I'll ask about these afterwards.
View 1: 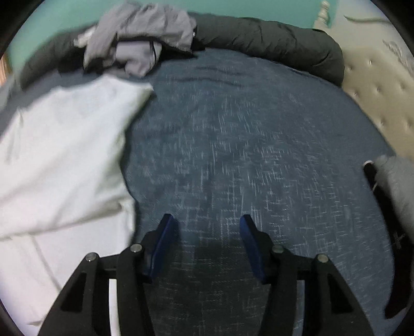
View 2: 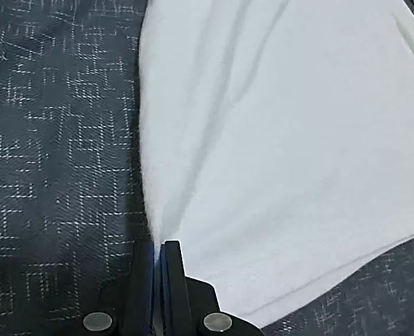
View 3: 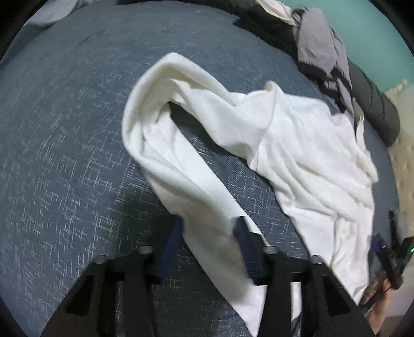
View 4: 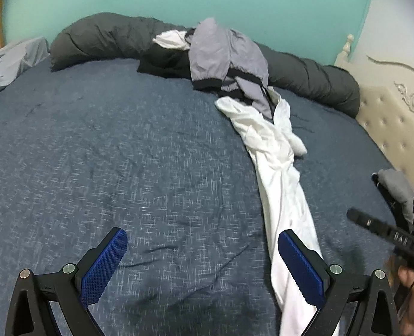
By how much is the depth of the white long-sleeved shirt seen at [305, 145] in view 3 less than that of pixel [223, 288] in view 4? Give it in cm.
3.3
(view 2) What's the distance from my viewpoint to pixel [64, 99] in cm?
15.9
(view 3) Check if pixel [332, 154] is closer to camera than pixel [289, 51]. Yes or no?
Yes
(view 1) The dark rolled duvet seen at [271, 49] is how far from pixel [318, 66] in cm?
21.6
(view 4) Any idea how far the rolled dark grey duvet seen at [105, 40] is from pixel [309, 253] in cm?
89.1
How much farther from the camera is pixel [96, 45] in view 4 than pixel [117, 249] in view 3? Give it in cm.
44.0
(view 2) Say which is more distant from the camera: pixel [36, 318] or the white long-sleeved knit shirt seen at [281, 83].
white long-sleeved knit shirt seen at [281, 83]
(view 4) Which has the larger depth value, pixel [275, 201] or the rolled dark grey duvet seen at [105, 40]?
rolled dark grey duvet seen at [105, 40]
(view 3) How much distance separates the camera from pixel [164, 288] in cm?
11.0
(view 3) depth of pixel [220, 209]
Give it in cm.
13.1
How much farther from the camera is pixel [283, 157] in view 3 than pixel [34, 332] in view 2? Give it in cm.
4.0
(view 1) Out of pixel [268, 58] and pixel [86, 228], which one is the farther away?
pixel [268, 58]
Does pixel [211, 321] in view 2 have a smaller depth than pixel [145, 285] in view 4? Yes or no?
Yes
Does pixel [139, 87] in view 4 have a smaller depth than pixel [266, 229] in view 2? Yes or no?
No
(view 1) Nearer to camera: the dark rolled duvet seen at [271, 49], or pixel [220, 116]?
pixel [220, 116]
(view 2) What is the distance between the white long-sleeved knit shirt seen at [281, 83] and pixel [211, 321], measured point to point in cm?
17.8
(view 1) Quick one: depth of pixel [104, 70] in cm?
28.0
